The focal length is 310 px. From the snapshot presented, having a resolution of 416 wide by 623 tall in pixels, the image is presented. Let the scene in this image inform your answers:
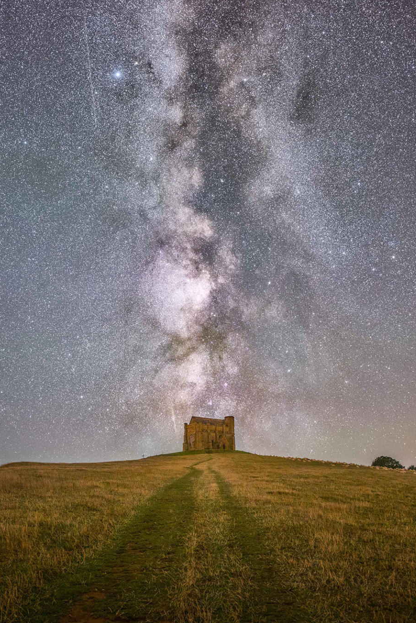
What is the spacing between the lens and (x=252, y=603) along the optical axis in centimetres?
513

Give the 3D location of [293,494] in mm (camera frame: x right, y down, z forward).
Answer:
(4625, 10151, 16519)

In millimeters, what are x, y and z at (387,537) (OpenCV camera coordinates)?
(5385, 6906, 9128)

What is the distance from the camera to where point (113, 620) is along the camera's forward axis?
4.69 metres

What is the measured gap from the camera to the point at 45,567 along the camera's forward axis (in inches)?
258

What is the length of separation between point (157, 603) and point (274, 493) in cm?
1337

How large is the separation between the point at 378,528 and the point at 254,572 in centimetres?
628

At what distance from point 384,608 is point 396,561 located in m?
2.64

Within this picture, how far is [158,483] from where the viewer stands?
67.8 ft

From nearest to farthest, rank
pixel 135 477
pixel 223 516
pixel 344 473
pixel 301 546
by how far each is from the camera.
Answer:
pixel 301 546, pixel 223 516, pixel 135 477, pixel 344 473

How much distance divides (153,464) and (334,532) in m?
39.7

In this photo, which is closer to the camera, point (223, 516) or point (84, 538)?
point (84, 538)

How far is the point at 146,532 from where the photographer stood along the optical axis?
9228mm

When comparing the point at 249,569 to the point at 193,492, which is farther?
the point at 193,492

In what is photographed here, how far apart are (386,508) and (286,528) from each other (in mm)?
7308

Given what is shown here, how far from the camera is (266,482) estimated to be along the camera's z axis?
2171cm

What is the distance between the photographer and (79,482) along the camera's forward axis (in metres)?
19.5

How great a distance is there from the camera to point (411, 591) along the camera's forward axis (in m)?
5.56

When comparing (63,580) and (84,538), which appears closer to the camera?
(63,580)

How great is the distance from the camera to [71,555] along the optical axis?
7228 mm

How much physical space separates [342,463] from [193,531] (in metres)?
48.8

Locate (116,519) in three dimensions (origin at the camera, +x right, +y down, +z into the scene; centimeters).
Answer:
(-321, 740, 1052)

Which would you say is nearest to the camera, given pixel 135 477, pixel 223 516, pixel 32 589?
pixel 32 589
